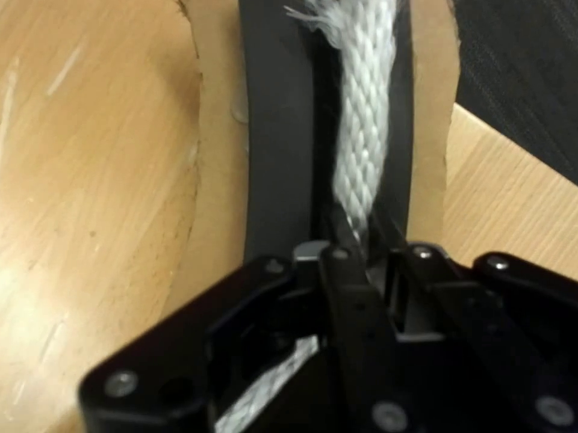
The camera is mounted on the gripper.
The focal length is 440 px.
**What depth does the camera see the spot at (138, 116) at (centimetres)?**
24.4

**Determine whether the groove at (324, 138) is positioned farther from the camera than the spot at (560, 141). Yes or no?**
no

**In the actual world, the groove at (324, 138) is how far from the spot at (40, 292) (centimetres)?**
19.3

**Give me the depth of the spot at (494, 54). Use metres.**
1.093

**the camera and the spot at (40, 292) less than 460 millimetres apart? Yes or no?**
yes

